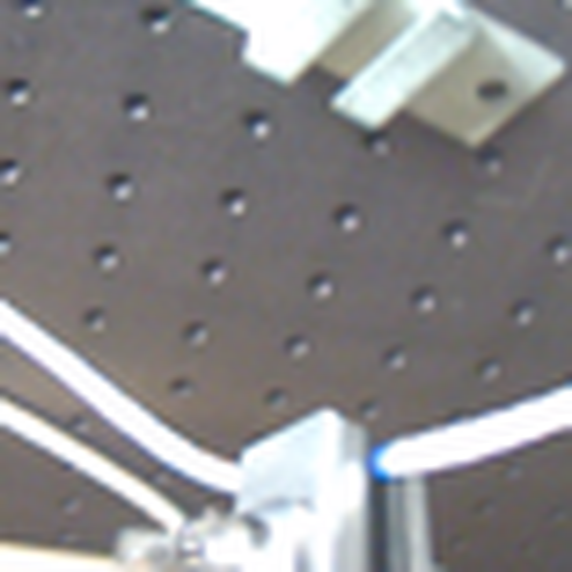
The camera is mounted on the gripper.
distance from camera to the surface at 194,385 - 26.2 centimeters
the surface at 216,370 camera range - 25.8 centimeters
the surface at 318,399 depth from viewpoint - 26.6 centimeters
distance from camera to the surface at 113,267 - 23.4 centimeters
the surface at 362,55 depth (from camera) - 18.9 centimeters
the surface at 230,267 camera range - 23.4 centimeters
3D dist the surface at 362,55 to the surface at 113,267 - 8.8 centimeters
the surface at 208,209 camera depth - 22.1 centimeters
